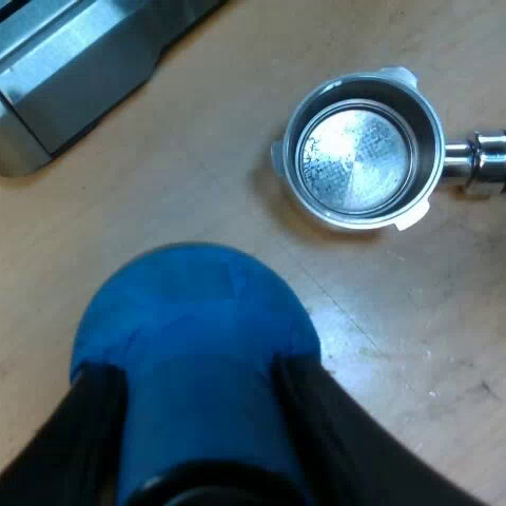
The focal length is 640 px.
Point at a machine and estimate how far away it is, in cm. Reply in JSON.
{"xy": [64, 74], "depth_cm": 24.3}
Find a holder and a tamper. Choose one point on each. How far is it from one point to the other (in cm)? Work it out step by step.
Holder: pixel (359, 148), depth ≈ 26.1 cm
Tamper: pixel (191, 306), depth ≈ 11.4 cm
Difference in the image plane ≈ 9.1 cm
Depth difference = 26.1 − 11.4 = 14.7 cm
Distance = √(difference in the image plane² + depth difference²) = √(9.1² + 14.7²) = 17.3 cm
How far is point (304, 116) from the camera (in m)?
0.252
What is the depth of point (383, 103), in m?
0.253
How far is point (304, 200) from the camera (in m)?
0.250
